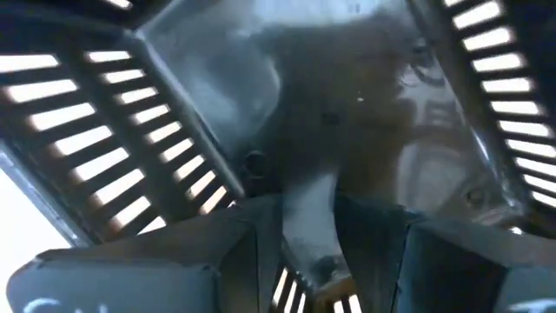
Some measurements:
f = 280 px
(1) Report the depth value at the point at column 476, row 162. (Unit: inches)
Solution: 5.4
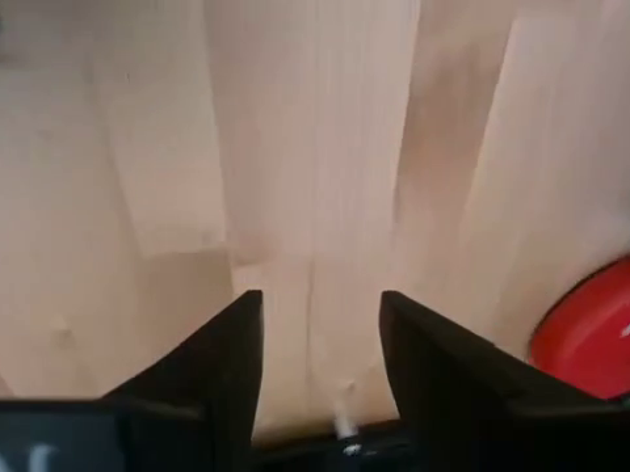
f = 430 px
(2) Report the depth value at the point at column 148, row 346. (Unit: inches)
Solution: 9.9
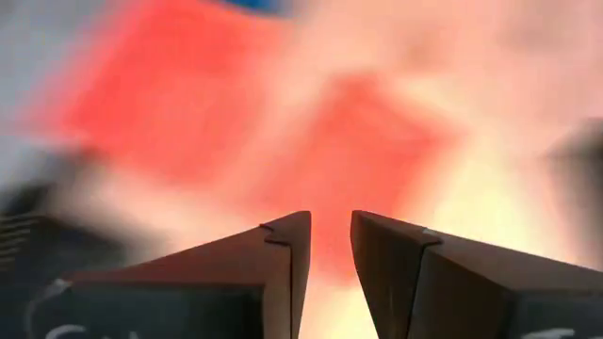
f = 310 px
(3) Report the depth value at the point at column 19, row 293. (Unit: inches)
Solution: 8.7
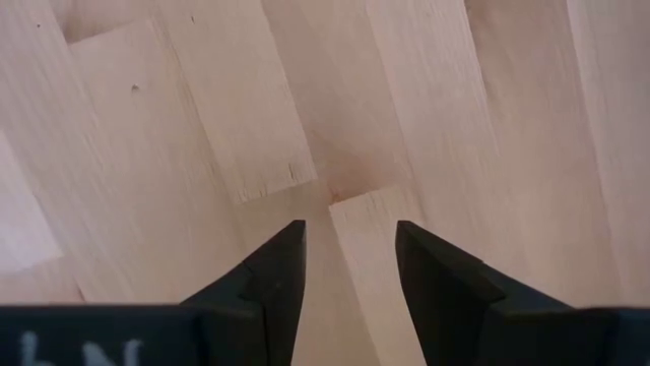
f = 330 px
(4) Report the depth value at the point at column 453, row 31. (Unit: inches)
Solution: 6.3
